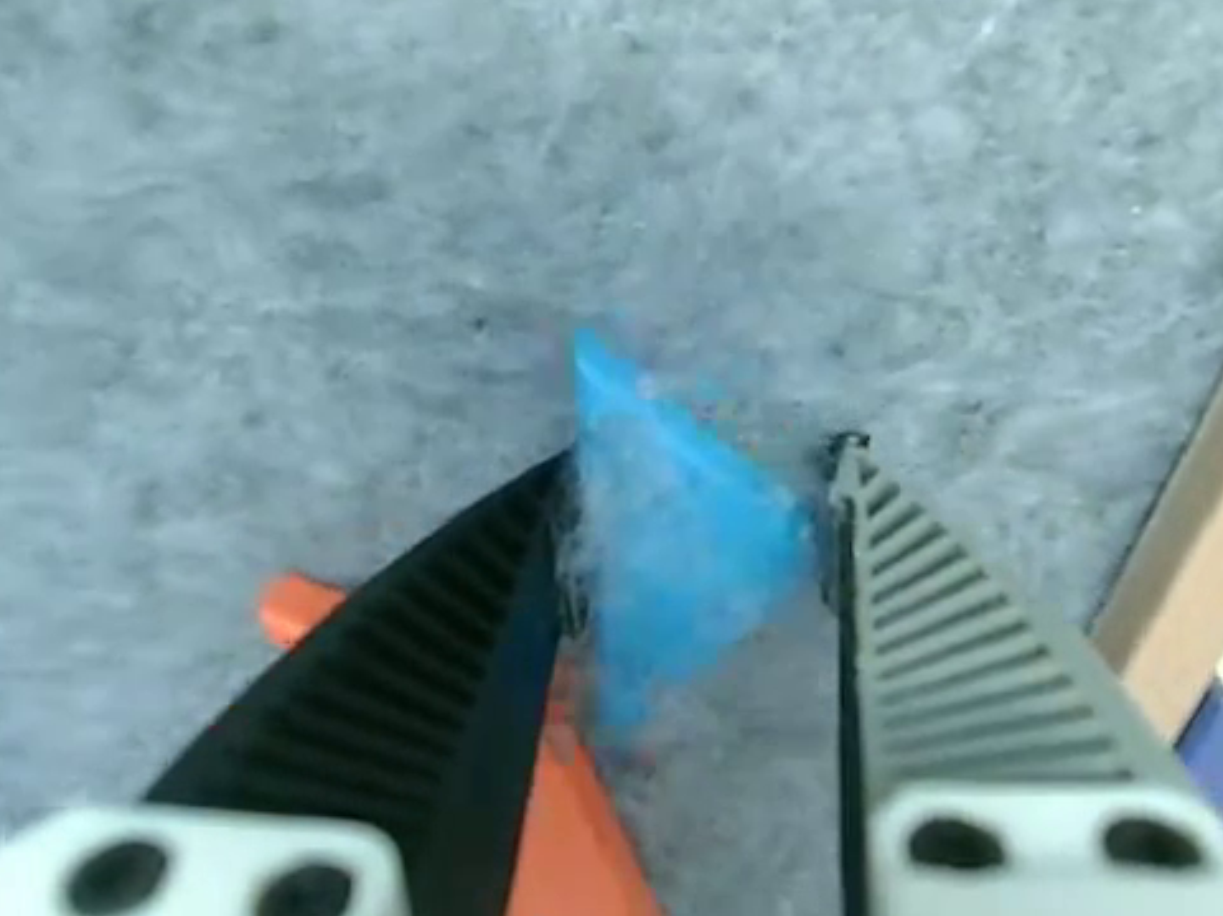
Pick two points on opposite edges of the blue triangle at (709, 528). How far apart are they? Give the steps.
Actual size ≈ 2.4 cm
Opposite edges: (582, 537), (806, 522)
Apparent size = sqrt((806 - 582)^2 + (537 - 522)^2) = 225 px
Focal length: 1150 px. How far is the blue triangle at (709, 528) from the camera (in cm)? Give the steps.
Depth = focal length * actual size / apparent size = 1150 * 2.4 / 225 = 12.3 cm
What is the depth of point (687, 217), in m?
0.114
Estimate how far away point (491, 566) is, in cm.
11.1
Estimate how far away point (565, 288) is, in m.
0.117
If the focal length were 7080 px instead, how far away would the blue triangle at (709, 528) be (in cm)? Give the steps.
Depth = focal length * actual size / apparent size = 7080 * 2.4 / 225 = 75.5 cm
